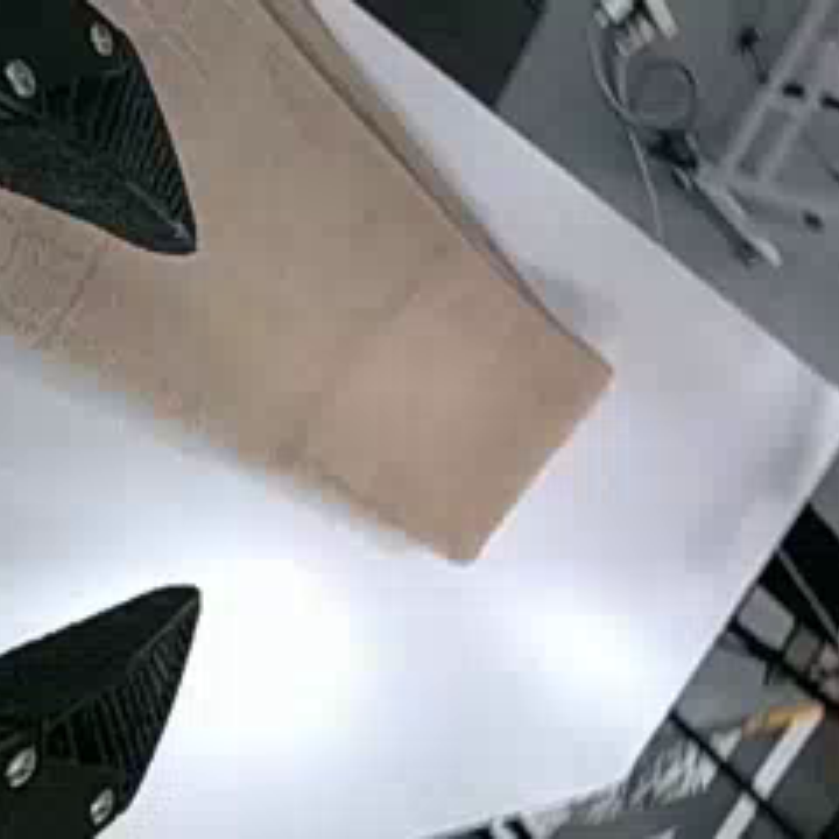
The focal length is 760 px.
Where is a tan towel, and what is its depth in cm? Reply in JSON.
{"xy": [347, 344], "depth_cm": 40.5}
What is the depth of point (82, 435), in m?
0.357
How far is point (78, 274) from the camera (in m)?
0.294
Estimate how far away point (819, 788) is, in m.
6.100
